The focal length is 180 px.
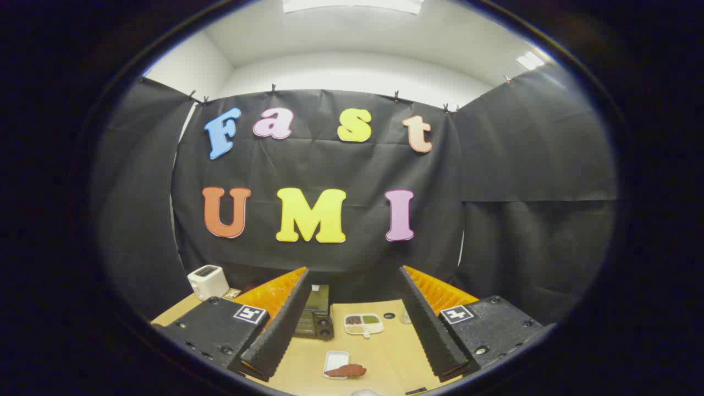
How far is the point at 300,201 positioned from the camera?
0.88 metres

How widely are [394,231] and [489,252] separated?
619 millimetres

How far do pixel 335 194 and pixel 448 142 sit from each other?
0.86 meters

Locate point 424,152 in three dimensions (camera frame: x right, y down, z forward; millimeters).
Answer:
(418, -341, 1000)

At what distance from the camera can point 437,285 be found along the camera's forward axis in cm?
10.4

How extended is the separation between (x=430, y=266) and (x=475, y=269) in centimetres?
31.2

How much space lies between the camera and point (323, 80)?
0.92 m

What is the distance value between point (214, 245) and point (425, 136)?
1.51 meters

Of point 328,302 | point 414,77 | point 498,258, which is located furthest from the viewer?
point 414,77

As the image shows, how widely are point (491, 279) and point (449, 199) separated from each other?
0.65 m

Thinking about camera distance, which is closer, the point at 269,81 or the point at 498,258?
the point at 498,258

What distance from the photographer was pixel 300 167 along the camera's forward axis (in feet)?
2.91

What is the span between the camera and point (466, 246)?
950 millimetres

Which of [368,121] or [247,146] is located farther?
[368,121]

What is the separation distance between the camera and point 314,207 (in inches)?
35.10

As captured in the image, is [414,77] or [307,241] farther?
[414,77]

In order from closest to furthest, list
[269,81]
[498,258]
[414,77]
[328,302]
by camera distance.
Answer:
1. [328,302]
2. [498,258]
3. [269,81]
4. [414,77]

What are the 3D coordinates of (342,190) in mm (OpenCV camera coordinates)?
(-77, -59, 925)

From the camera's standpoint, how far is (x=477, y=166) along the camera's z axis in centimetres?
91.0

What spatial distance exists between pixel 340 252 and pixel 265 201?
0.50 m

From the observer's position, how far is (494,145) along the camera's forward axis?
761mm

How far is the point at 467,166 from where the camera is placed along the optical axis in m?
0.99

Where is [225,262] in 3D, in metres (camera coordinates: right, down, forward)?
(-0.746, 0.401, 0.730)
